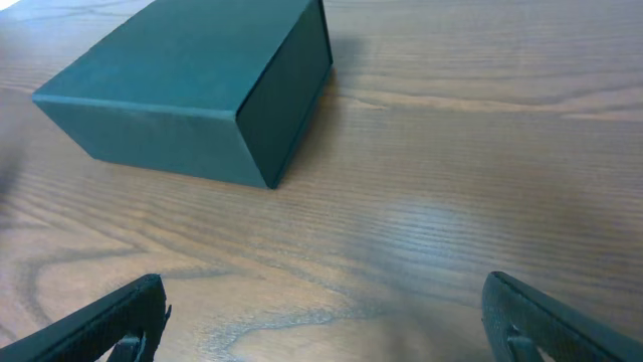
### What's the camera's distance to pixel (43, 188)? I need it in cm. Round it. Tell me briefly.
Looks like 33 centimetres.

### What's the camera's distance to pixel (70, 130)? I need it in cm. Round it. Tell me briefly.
Looks like 29 centimetres.

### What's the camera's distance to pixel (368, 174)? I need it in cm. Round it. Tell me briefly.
Looks like 26 centimetres.

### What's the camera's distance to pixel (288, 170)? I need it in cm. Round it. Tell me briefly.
Looks like 28 centimetres.

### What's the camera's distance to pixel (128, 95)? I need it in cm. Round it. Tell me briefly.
Looks like 24 centimetres.

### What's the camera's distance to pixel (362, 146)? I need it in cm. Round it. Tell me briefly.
Looks like 28 centimetres.

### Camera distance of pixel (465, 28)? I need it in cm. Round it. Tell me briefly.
36 centimetres or so.

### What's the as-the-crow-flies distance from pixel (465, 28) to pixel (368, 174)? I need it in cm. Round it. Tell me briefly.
That's roughly 23 centimetres.

